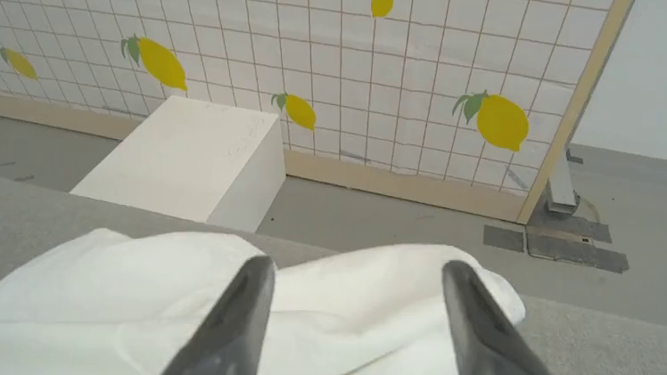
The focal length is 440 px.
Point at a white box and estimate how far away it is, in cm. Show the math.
Pixel: (191, 161)
Endpoints: (120, 144), (285, 177)
Apparent size = sqrt((285 - 120)^2 + (177 - 144)^2) = 168 px
Physical size ≈ 29.2 cm
Distance = focal length * physical size / apparent size = 440 * 29.2 / 168 = 76.5 cm
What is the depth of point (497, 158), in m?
0.73
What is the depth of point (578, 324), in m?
0.26
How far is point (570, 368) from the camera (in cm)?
23.6
